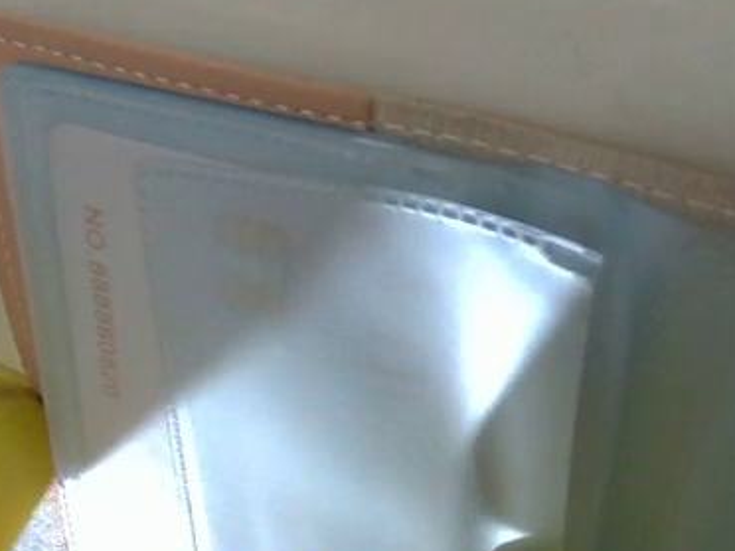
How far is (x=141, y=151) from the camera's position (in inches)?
3.69

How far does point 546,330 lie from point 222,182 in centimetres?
4.0

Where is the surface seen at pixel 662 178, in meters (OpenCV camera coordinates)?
(0.026, -0.009, 0.069)

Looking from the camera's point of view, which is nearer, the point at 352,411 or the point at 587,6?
the point at 587,6

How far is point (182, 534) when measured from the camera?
4.64 inches

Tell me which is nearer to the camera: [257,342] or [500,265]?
[500,265]

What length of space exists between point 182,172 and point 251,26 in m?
0.02

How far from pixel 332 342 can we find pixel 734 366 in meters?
0.04

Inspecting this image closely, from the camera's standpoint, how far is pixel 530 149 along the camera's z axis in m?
0.07

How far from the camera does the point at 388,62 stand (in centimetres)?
7.9

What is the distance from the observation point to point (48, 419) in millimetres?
126

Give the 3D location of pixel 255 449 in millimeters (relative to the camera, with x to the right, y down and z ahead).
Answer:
(-15, 23, 103)

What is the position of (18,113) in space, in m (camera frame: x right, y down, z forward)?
(-0.045, -0.021, 0.102)

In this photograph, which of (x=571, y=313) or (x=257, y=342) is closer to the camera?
(x=571, y=313)

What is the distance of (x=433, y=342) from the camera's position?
3.19 inches

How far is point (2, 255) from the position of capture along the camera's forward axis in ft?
0.39

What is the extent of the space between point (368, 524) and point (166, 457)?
0.111 ft

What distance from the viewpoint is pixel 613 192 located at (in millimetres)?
68

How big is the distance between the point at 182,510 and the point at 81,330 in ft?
0.10

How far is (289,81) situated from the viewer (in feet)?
0.28

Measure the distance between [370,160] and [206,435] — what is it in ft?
0.16
